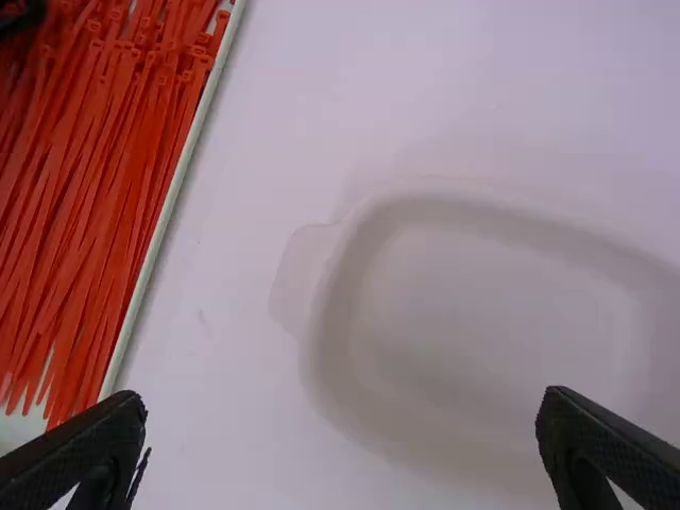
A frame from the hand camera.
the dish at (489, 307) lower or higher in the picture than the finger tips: higher
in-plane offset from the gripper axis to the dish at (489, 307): 8.4cm right / 5.6cm down
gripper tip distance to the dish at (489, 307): 16.7cm
